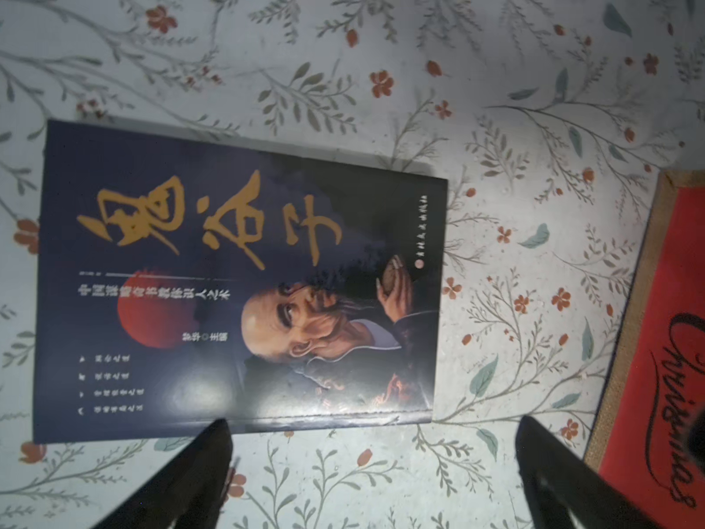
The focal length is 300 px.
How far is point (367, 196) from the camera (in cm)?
17.9
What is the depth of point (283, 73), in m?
0.179
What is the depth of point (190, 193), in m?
0.157
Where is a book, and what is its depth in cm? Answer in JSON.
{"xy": [241, 274], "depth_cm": 16.6}
